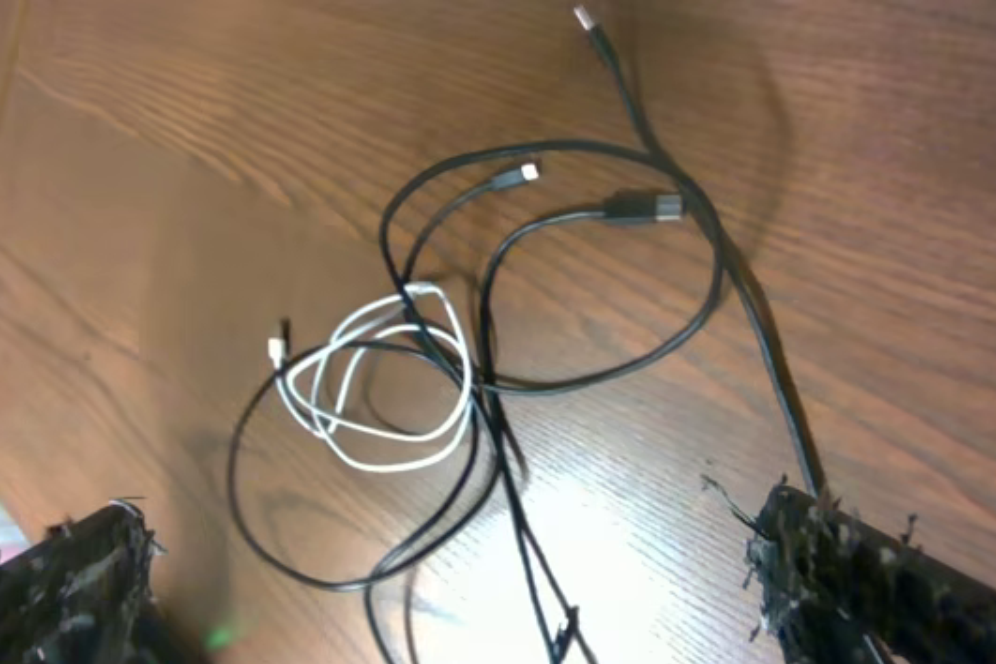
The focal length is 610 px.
**What lateral correction lines the TCP up with the small plug seen at (633, 207)?**
Right by 4.1 in

**How far is it, along the gripper's heading, from the fingertips to the small plug seen at (633, 207)?**
10.0 in

